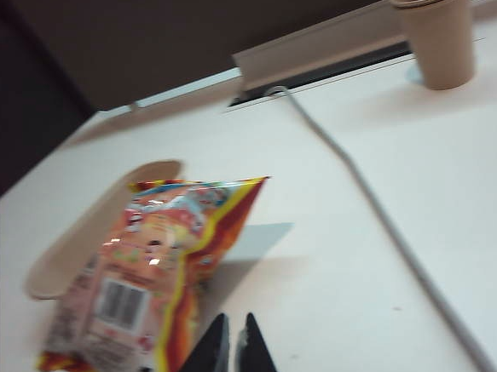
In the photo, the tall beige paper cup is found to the right of the gripper.
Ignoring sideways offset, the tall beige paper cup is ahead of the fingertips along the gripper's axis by 33 centimeters.
